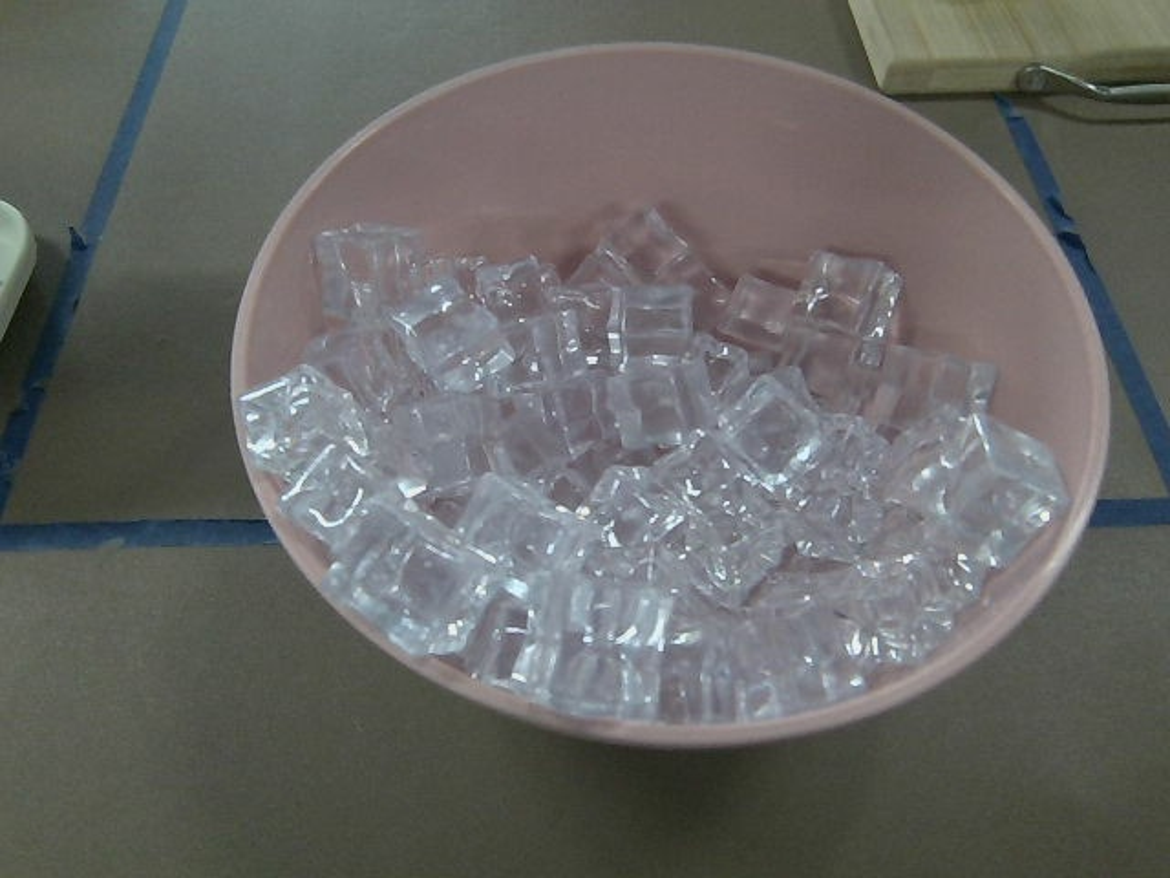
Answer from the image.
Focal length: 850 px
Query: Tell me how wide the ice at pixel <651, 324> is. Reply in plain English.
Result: Approximately 1.0 inches.
